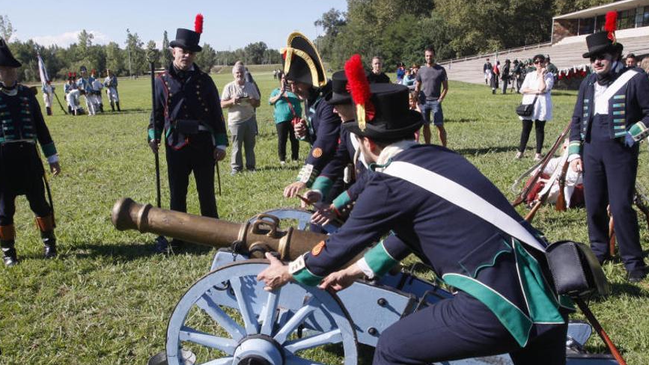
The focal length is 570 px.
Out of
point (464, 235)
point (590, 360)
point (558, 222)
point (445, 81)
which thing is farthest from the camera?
point (445, 81)

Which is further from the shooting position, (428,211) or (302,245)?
(302,245)

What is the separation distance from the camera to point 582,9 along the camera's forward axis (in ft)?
218

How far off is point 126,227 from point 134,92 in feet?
131

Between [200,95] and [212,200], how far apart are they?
1086 mm

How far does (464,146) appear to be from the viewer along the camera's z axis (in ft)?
38.9

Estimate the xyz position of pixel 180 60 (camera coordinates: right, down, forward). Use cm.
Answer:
(-137, -117, 538)

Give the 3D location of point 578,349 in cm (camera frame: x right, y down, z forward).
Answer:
(152, 100, 338)

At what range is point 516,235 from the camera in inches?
85.9

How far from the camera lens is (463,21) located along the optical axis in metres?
71.6

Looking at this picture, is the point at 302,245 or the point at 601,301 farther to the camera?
the point at 601,301

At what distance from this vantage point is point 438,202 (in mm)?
2183

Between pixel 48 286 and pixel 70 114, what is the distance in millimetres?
20379

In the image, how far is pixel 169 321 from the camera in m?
3.07

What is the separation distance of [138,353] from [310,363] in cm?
151

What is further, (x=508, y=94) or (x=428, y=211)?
(x=508, y=94)

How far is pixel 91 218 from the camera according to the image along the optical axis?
7.25 m

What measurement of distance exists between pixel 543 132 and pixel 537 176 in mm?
5000

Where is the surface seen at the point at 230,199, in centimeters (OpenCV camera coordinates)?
(-131, 24, 793)

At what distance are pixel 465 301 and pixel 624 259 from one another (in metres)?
3.32

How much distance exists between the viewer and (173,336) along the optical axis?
3.08m

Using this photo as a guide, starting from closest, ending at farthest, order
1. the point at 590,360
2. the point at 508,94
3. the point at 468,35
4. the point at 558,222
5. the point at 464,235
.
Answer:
the point at 464,235, the point at 590,360, the point at 558,222, the point at 508,94, the point at 468,35

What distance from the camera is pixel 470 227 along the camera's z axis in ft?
7.12
